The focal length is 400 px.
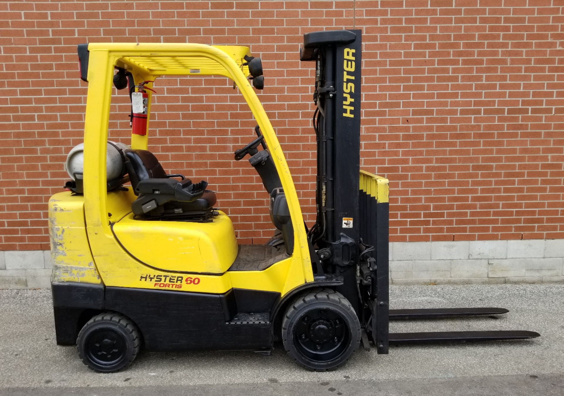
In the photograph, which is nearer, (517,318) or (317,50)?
(317,50)

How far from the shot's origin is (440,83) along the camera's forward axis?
5.09 meters

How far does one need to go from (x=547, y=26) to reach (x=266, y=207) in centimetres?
417

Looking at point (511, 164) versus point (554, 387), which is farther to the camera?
point (511, 164)

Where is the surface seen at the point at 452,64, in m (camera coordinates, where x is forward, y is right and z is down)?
(5.05, 2.14, -1.67)

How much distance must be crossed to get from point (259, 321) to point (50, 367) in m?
1.86

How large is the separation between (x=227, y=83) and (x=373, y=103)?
1865 millimetres

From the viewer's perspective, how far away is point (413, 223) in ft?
17.4

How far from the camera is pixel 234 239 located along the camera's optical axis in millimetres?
3811

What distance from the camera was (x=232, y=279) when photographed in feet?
10.9

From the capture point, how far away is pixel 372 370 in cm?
334

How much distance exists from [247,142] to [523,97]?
355 cm

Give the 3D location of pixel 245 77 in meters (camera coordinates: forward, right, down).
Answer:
(3.07, -0.28, -0.92)

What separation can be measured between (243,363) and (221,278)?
0.85m

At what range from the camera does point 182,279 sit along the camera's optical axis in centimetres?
316

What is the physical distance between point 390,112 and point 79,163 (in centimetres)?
365

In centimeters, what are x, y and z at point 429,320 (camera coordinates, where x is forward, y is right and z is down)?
(425, 155, 129)

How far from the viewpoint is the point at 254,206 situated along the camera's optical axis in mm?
5238

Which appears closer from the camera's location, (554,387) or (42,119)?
(554,387)

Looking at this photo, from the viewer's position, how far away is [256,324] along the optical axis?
3.24m

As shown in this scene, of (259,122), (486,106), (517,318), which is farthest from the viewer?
(486,106)

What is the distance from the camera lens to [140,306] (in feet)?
10.5

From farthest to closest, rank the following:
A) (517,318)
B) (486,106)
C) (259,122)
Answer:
(486,106)
(517,318)
(259,122)
